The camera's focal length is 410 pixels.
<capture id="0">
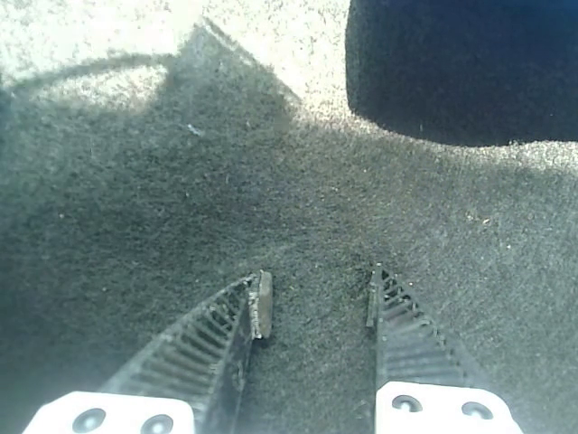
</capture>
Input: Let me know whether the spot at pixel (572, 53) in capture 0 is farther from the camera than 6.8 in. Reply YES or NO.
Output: NO
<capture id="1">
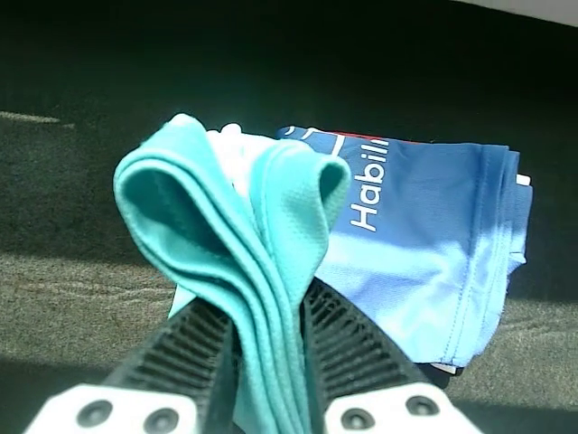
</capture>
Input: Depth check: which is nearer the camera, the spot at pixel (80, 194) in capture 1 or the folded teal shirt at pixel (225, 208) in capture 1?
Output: Looks like the folded teal shirt at pixel (225, 208) in capture 1.
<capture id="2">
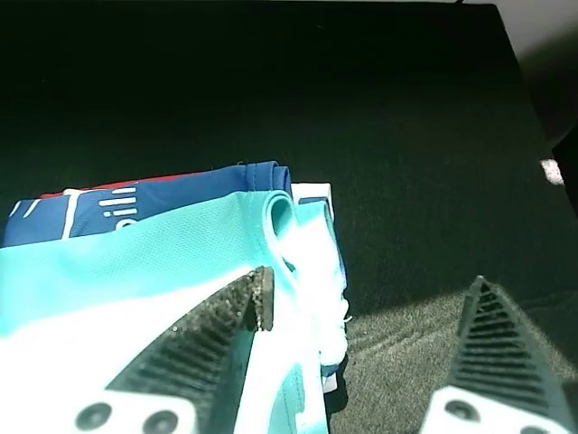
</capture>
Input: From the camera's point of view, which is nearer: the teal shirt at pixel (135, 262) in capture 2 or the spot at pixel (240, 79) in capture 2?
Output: Looks like the teal shirt at pixel (135, 262) in capture 2.
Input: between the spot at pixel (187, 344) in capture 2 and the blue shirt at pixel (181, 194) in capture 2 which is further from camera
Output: The blue shirt at pixel (181, 194) in capture 2 sits farther back.
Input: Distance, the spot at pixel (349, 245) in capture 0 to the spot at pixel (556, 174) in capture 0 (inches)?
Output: Around 3.2 in, point to point.
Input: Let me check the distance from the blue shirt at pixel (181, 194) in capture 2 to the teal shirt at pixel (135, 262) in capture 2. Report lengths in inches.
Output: It comes to 1.8 in.
